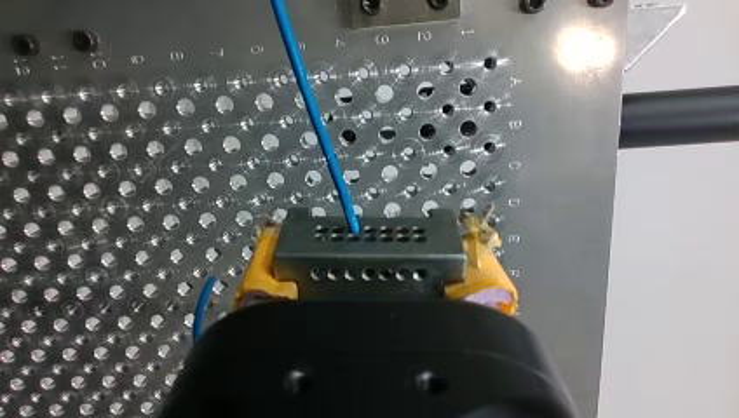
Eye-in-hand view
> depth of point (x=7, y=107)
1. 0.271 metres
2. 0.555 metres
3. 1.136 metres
1. 0.271 metres
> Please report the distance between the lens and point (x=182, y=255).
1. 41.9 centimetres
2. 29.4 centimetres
2. 29.4 centimetres
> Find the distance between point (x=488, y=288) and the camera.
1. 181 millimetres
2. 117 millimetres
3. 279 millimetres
2. 117 millimetres
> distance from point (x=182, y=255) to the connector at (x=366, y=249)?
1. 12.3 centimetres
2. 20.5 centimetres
2. 20.5 centimetres
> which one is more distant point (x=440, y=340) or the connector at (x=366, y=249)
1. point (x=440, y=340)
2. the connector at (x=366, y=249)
2. the connector at (x=366, y=249)
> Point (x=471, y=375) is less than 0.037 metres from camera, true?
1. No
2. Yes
1. No
